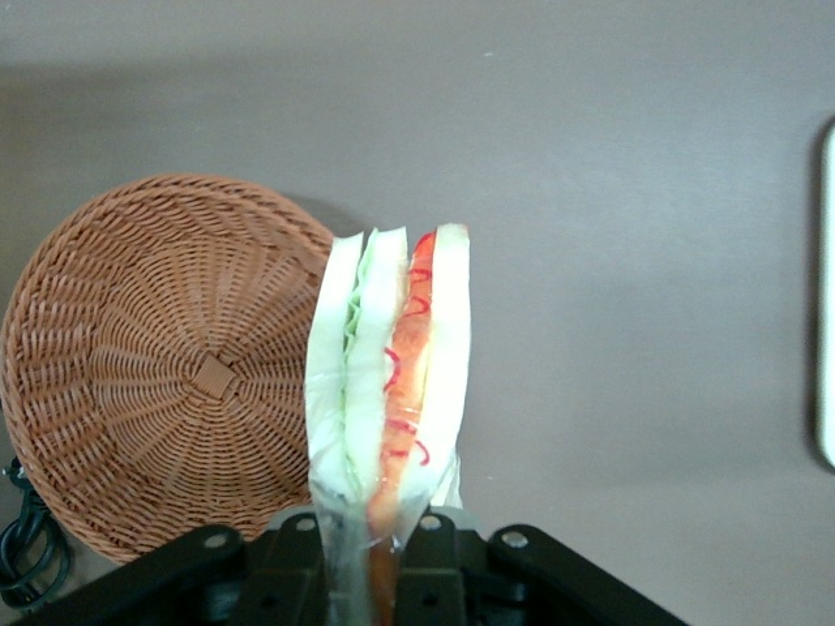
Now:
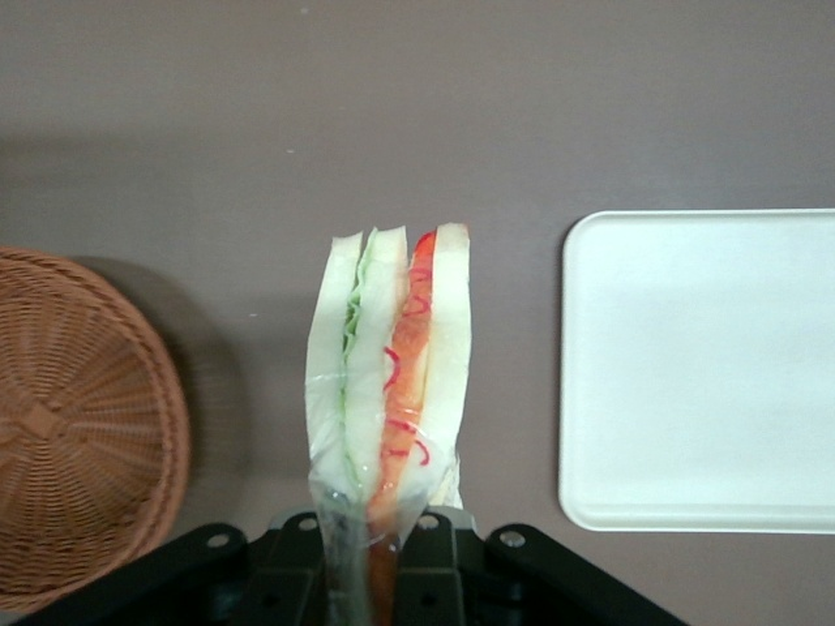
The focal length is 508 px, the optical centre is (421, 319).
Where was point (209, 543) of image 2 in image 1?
on the gripper
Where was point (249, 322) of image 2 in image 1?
hidden
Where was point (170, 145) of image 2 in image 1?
[347, 58]
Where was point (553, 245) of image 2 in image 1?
[805, 148]
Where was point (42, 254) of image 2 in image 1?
[229, 179]
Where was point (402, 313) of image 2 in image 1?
moved
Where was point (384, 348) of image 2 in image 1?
moved
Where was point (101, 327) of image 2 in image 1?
[278, 268]
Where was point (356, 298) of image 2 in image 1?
moved
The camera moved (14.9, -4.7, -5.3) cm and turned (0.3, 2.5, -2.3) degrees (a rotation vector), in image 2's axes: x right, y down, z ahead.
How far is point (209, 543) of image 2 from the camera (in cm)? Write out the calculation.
In image 1: it moves with the camera, so can't triangulate
Estimated depth ≈ 10.5 cm
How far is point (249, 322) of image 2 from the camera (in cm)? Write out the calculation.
In image 1: hidden, so can't triangulate
Estimated depth ≈ 43.4 cm
